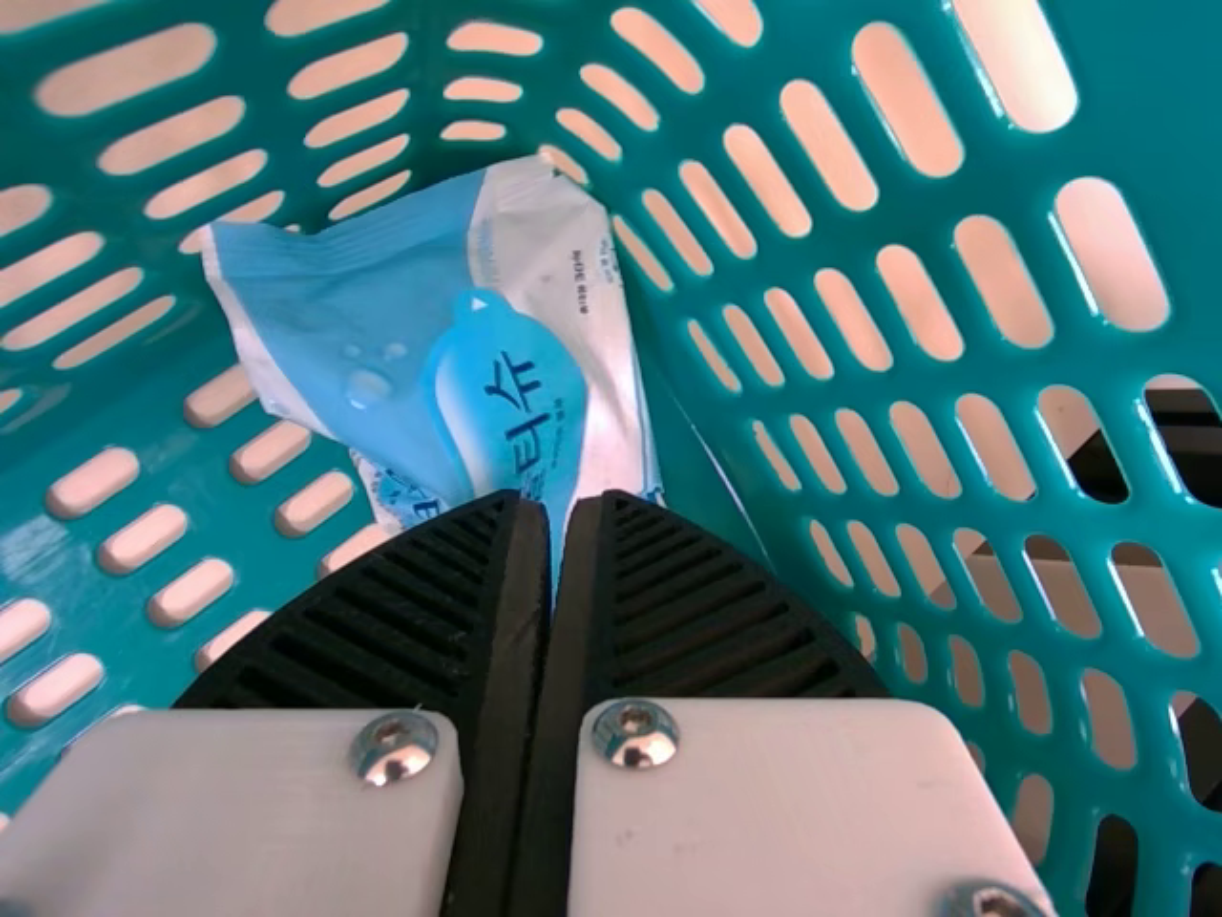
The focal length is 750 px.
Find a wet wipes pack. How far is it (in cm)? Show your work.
Position in the image: (443, 333)
Opposite edges: (283, 418), (631, 344)
Apparent span = √((631 - 283)² + (418 - 344)²) = 356 px
True span ≈ 7.8 cm
Distance from the camera = focal length · true span / apparent span = 750 · 7.8 / 356 = 16.4 cm
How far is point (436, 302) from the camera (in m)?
0.16
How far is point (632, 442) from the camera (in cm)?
17.5
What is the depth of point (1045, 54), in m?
0.10
